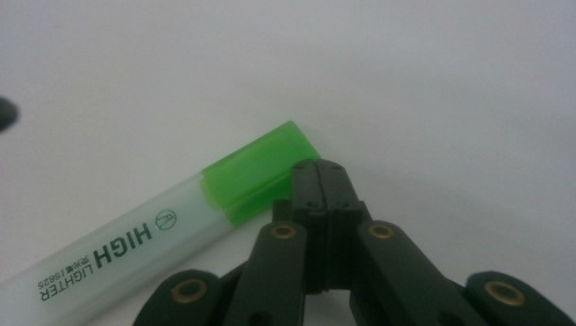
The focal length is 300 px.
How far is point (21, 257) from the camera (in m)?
0.113
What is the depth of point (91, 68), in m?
0.147
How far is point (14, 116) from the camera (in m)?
0.138
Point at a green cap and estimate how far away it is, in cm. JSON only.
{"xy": [246, 179], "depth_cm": 11.1}
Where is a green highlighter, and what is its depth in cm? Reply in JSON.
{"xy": [76, 281], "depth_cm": 10.2}
